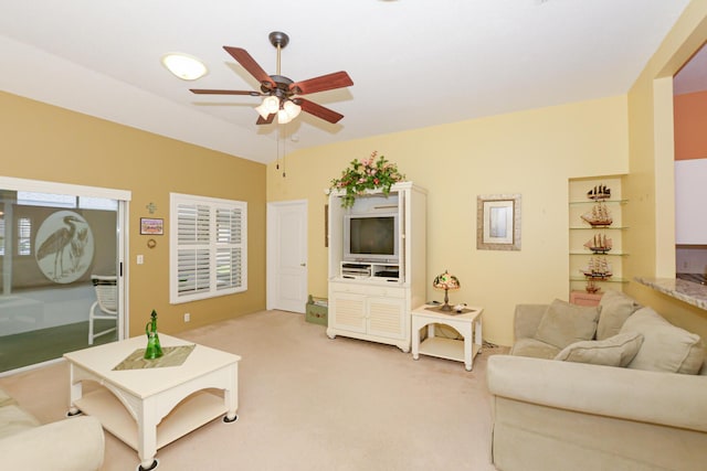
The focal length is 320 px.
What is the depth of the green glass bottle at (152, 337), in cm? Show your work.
Endpoints: (153, 309), (153, 359)
Physical size ~ 38.0 cm
Apparent size = 359 - 309 = 50 px
Depth = focal length * physical size / apparent size = 320 * 38.0 / 50 = 243.2 cm
